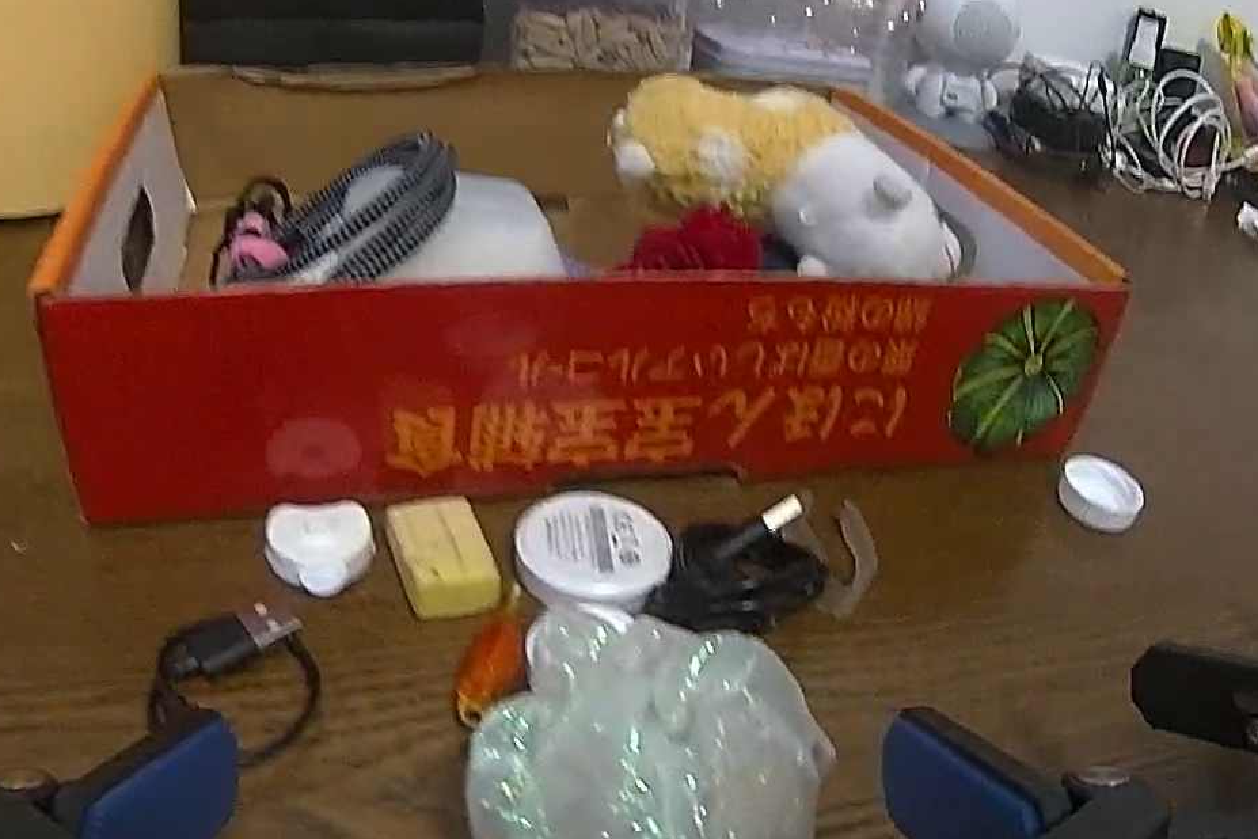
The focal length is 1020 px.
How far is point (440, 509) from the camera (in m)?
0.260
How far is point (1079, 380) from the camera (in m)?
0.310
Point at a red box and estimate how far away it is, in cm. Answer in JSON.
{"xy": [196, 402], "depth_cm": 24.0}
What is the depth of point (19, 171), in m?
0.411
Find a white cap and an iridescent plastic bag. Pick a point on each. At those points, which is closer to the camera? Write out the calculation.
White cap: at (1099, 494), depth: about 30.3 cm
Iridescent plastic bag: at (639, 801), depth: about 15.1 cm
Depths: 15.1 < 30.3
Answer: iridescent plastic bag
